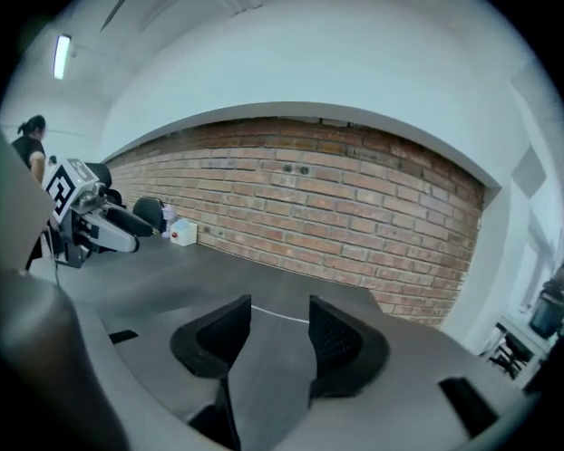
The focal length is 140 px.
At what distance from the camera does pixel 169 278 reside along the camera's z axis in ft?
1.201

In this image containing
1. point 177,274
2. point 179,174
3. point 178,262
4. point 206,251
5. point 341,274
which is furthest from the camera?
point 179,174

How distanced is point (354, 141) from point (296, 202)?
0.375 m

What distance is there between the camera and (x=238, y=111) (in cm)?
52.1

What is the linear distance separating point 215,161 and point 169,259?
0.536 m

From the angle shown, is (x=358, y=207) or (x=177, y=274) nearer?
(x=177, y=274)

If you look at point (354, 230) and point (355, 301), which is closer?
point (355, 301)

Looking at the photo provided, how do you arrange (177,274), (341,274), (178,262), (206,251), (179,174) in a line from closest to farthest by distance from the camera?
1. (177,274)
2. (178,262)
3. (341,274)
4. (206,251)
5. (179,174)

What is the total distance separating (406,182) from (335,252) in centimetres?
44.9

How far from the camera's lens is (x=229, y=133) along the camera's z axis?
0.628 metres

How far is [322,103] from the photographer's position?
0.399 metres

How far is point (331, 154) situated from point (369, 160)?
0.168 metres

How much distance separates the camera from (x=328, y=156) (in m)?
0.534

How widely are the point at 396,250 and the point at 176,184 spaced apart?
4.184 ft

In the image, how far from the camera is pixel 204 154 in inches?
26.57

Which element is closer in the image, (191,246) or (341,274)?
(341,274)

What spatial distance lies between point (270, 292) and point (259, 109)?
2.436 ft

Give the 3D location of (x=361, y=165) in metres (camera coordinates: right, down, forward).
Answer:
(0.336, -0.255, 0.508)

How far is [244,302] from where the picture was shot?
0.092 meters

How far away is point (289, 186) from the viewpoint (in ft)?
1.912

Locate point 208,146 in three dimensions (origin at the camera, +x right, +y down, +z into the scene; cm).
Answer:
(-42.2, -45.4, 66.5)

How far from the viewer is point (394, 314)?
51.3cm

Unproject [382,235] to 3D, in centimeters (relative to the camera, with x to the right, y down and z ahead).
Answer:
(42.9, 4.5, 51.3)
